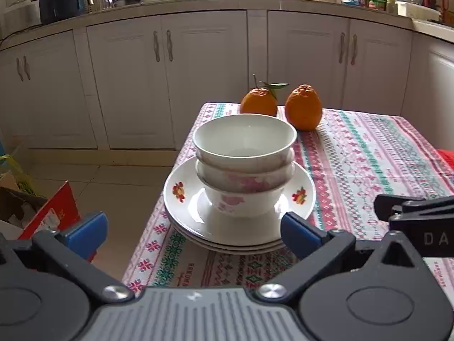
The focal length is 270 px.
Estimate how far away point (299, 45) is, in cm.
103.1
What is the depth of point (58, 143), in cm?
147.8
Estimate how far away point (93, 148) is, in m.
1.454
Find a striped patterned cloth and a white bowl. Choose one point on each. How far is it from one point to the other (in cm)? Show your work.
Striped patterned cloth: pixel (357, 156), depth ≈ 42.9 cm
White bowl: pixel (239, 182), depth ≈ 25.0 cm
Difference in the image plane ≈ 25.9 cm
Depth difference = 42.9 − 25.0 = 17.9 cm
Distance = √(difference in the image plane² + depth difference²) = √(25.9² + 17.9²) = 31.5 cm
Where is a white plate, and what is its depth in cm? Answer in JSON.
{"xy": [188, 206], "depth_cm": 32.4}
